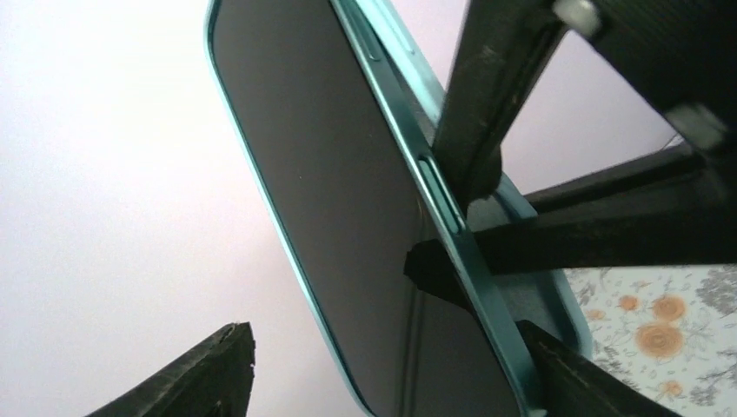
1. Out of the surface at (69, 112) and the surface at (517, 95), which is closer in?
the surface at (517, 95)
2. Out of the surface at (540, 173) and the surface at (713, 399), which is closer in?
the surface at (713, 399)
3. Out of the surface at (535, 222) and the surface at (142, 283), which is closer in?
the surface at (535, 222)
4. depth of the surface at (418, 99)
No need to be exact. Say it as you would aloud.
three inches
